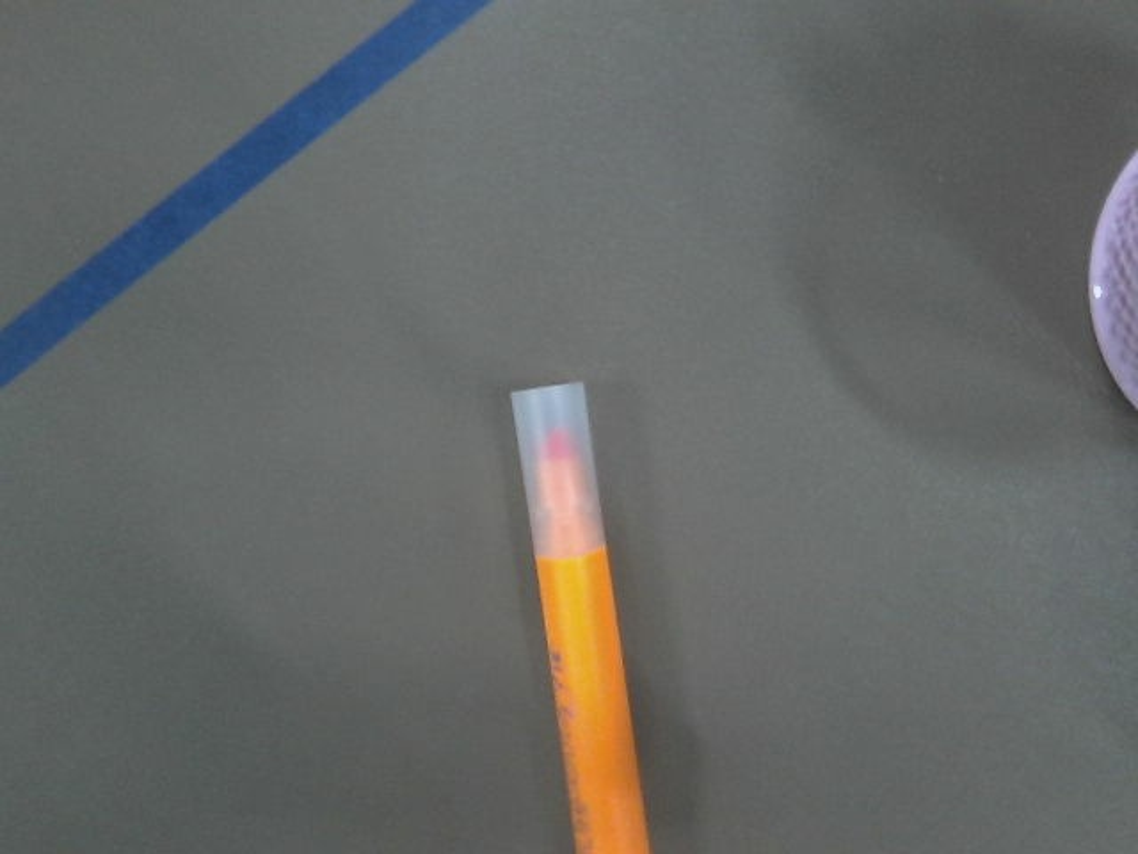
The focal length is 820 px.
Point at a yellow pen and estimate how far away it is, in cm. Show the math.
Pixel: (552, 413)
Endpoints: (546, 626), (616, 616)
Span in the image = sqrt((616 - 546)**2 + (626 - 616)**2) = 71 px
Actual span ~ 1.5 cm
Depth = focal length * actual span / span in the image = 820 * 1.5 / 71 = 17.3 cm
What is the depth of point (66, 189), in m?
0.180
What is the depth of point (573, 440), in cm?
17.3
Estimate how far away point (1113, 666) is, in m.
0.186
